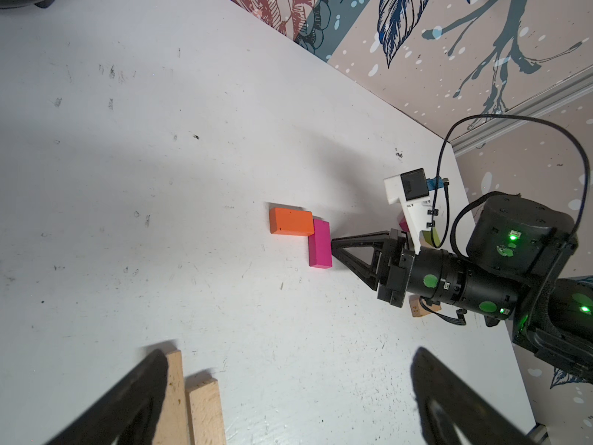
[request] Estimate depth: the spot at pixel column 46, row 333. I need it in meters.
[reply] 0.173 meters.
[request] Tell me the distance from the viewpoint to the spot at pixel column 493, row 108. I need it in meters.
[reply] 0.730 meters.
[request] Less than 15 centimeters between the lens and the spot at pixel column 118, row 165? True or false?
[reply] False.
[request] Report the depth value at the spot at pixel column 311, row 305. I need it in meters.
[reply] 0.316 meters.
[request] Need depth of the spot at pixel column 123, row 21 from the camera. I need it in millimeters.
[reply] 272 millimeters.
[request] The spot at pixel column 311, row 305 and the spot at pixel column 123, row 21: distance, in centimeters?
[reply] 38.1 centimeters.
